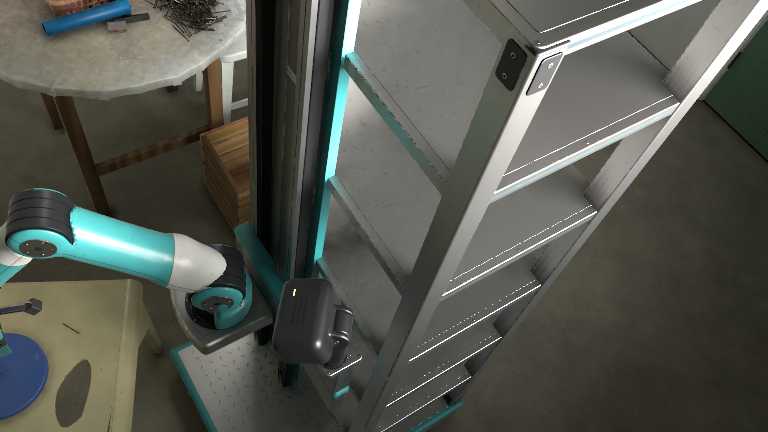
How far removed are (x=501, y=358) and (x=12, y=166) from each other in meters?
1.772

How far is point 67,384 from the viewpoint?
195.5 cm

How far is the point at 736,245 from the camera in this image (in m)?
2.611

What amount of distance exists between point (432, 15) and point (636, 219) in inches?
77.07

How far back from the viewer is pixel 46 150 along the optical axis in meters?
2.369

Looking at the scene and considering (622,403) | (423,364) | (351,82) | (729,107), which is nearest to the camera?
(351,82)

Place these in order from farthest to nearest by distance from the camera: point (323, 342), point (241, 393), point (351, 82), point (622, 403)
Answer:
point (622, 403) → point (241, 393) → point (351, 82) → point (323, 342)

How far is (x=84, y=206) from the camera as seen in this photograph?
2.273 meters

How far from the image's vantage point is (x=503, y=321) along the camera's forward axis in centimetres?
148.6

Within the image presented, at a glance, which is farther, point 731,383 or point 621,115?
point 731,383

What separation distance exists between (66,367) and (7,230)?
0.631 m

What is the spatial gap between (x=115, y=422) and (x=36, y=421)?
0.166 m

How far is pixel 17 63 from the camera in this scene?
1646 mm

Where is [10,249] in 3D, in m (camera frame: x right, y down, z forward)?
(-0.596, 0.053, 1.081)

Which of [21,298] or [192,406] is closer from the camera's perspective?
[21,298]

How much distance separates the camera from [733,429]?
219.6 cm

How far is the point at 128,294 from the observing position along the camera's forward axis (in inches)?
66.07

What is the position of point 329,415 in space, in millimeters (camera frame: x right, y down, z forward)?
(-151, 554, 1881)

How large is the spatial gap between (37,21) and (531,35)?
158.6 centimetres

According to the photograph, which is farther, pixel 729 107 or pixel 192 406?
pixel 729 107

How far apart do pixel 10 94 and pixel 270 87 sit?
1854 mm

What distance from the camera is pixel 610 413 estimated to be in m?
2.161

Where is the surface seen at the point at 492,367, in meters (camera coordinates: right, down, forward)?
(0.350, 0.488, 2.184)
